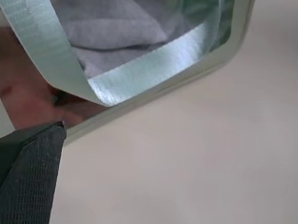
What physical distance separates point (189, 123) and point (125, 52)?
79mm

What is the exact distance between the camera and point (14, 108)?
248mm

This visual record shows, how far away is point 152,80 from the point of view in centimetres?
27.8

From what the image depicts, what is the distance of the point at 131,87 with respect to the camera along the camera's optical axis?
0.270 meters

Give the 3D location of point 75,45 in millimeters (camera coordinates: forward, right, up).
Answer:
(283, -55, 50)

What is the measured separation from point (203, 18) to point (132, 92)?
84 mm

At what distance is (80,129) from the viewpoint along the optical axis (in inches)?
11.44

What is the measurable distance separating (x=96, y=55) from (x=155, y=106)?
7.0 cm

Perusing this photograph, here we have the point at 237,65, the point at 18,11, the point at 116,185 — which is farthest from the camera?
the point at 237,65

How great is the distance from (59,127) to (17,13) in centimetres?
11.6

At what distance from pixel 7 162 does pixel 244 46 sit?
0.339 m

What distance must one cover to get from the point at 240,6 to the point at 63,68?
0.549 feet

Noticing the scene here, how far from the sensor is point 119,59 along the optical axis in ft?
0.950

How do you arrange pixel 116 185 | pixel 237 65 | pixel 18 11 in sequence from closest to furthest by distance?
pixel 18 11 < pixel 116 185 < pixel 237 65

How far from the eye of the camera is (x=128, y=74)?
26.9 cm

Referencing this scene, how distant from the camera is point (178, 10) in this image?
307mm

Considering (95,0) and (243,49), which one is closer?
(95,0)

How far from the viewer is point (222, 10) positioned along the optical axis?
0.297 m

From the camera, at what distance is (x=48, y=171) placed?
89mm

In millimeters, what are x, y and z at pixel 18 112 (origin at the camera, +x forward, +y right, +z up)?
(251, -86, 0)

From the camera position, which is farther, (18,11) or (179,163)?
(179,163)

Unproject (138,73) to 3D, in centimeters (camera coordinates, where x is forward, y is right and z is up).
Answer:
(27.2, -0.7, 2.8)
